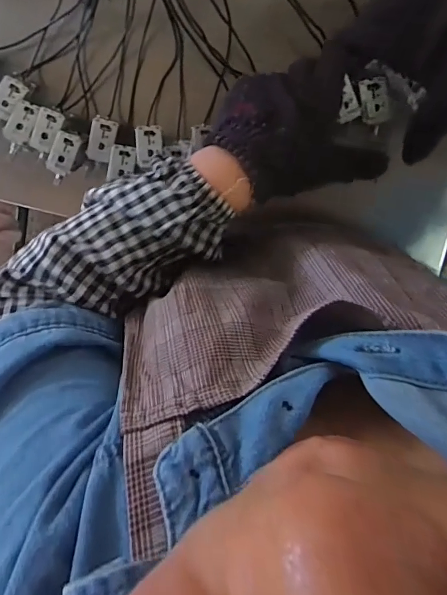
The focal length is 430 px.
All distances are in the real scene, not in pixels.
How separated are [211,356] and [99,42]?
360 mm

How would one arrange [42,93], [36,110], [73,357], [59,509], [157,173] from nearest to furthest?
[59,509]
[73,357]
[157,173]
[36,110]
[42,93]

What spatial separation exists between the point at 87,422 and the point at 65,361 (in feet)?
0.15

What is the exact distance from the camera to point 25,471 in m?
0.22

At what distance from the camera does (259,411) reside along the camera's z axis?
20.9cm

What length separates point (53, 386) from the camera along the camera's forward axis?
0.832 ft

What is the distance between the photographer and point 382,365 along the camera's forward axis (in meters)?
0.21

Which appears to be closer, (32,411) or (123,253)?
(32,411)

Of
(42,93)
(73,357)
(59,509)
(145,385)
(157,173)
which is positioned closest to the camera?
(59,509)

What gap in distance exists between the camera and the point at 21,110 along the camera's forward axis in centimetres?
36.4

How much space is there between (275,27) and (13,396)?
1.330 feet

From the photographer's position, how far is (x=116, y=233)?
294 millimetres

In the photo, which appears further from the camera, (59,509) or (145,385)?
(145,385)

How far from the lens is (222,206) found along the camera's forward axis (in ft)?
0.98

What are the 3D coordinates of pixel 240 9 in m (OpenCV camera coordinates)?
(0.018, -0.304, 0.400)

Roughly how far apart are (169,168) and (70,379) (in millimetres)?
152

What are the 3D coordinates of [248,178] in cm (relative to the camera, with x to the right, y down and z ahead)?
(1.7, -8.6, 29.4)

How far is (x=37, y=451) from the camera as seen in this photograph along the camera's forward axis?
0.23 metres

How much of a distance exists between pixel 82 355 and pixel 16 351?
0.04 meters

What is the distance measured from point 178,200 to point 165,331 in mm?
87

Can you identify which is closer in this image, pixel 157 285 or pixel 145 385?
pixel 145 385

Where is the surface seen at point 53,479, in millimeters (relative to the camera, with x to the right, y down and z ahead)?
(-77, 78, 212)

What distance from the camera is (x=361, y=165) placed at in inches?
12.73
